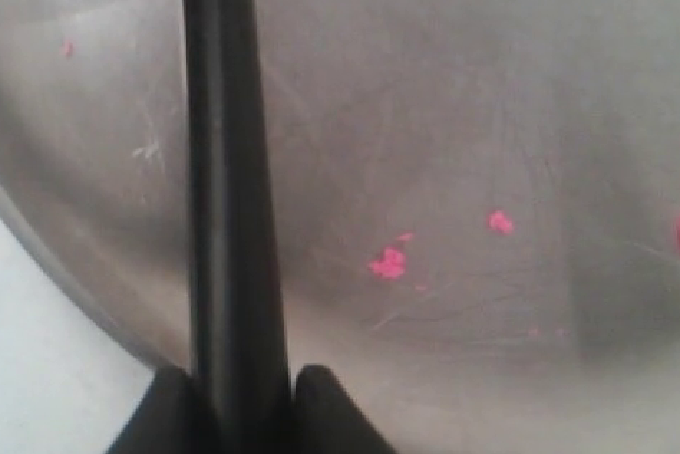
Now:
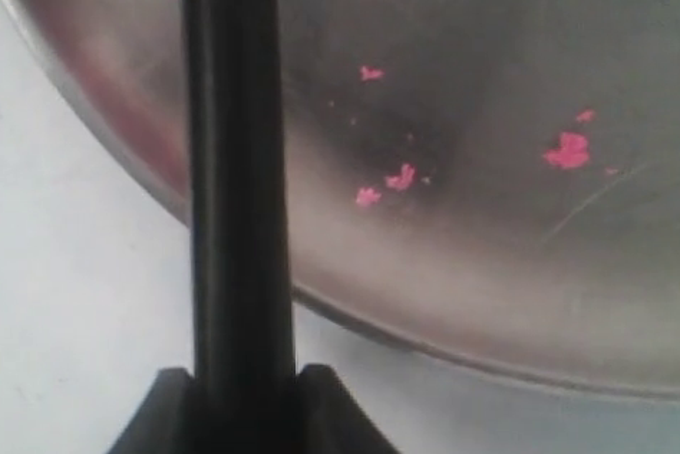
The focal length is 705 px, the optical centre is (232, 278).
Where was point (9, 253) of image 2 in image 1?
out of view
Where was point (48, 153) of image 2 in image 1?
out of view
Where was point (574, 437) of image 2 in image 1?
out of view
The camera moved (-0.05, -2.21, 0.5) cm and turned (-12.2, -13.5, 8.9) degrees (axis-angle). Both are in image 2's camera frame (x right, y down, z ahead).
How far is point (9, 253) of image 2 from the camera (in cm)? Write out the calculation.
Same point in image 1: out of view, so can't triangulate
Estimated depth ≈ 16.6 cm
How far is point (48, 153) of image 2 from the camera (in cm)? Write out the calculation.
Same point in image 1: out of view, so can't triangulate
Estimated depth ≈ 15.9 cm
